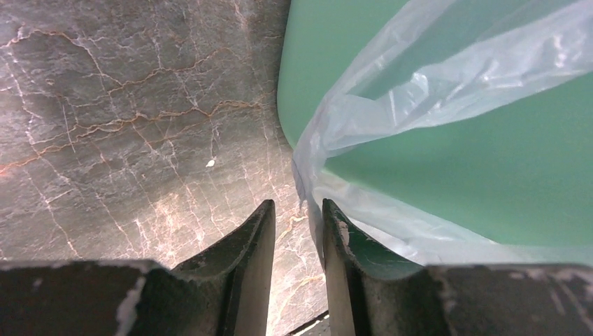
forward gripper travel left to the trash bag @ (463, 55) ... 1.7cm
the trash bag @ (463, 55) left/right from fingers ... right by 5.9cm
